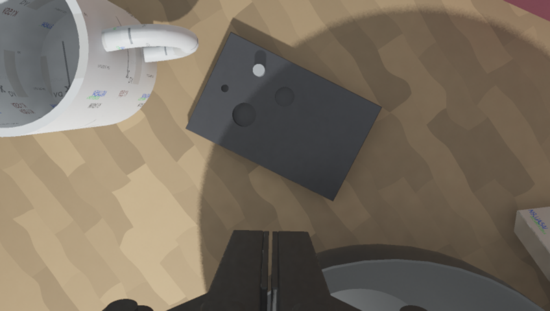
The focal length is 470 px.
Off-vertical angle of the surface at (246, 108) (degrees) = 90
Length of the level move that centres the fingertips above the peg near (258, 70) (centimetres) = 6.1
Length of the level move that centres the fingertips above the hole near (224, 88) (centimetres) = 6.1
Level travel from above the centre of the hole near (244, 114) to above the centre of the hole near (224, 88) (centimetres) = 2.0
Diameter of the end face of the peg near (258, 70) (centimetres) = 0.7
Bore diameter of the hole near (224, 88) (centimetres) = 0.5
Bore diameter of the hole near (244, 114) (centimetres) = 1.5
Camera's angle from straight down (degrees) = 7
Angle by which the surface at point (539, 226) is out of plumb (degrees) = 25
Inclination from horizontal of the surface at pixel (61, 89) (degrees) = 0
